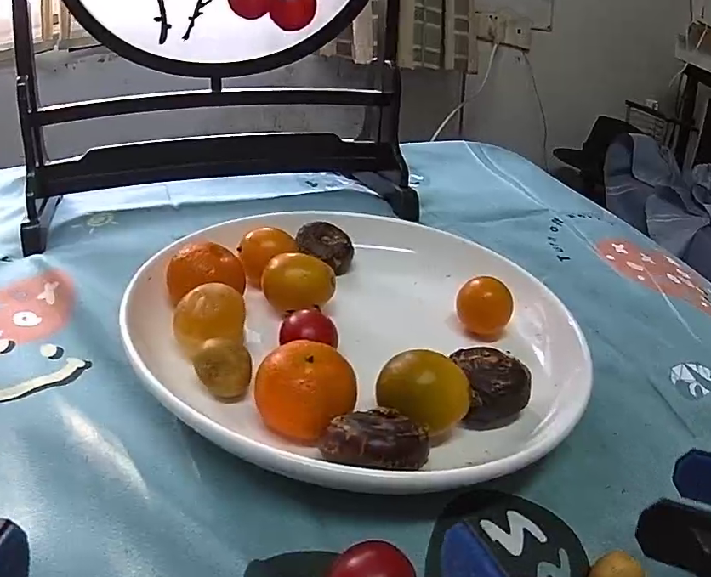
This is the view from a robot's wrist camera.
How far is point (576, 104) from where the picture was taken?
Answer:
It's 134.5 cm away.
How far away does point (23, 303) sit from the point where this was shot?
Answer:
29.0 cm from the camera.
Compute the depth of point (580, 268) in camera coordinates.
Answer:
Somewhere near 42.7 cm.
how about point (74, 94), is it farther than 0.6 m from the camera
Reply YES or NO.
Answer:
YES.
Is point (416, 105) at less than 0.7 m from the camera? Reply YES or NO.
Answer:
NO.
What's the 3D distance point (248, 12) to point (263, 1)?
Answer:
1.7 cm
